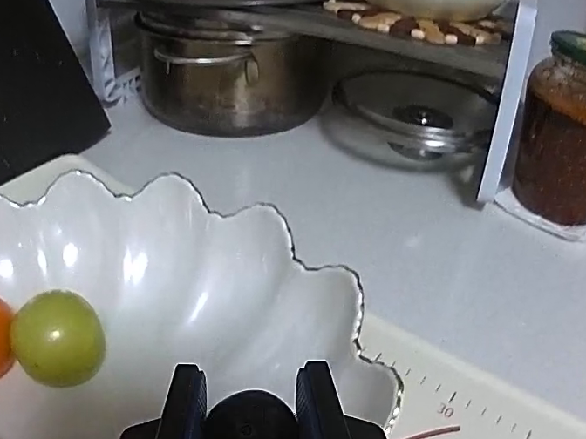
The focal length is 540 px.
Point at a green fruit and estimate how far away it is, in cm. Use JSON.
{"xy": [55, 336], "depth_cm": 24.3}
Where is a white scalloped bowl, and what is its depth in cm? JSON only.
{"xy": [180, 281], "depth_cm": 30.3}
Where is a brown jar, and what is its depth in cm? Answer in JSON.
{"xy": [582, 116], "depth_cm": 33.5}
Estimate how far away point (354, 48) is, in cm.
53.4
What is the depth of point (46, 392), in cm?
26.3
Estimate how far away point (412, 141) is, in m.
0.41
